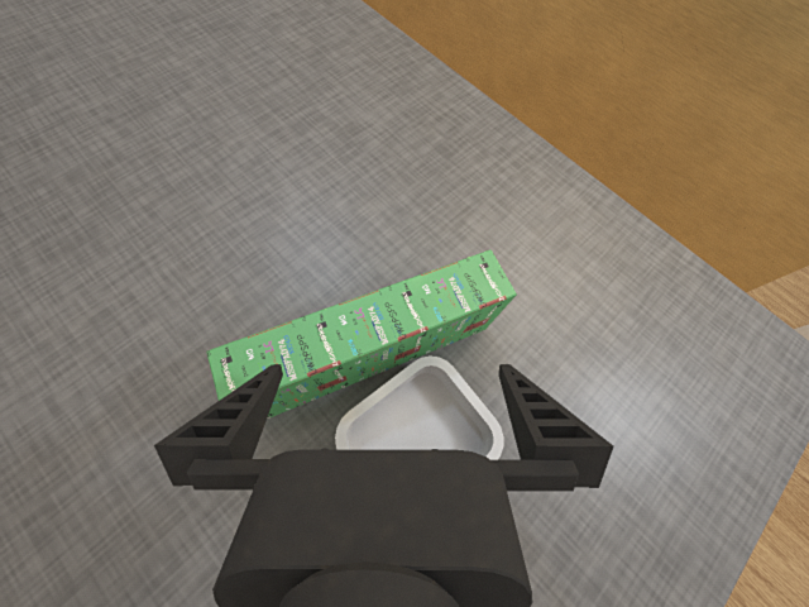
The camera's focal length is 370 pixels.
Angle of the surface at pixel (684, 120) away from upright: 0°
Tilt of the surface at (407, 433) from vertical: 90°
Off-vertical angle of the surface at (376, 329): 90°
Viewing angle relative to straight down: 22°
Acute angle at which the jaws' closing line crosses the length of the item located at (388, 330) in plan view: 23°
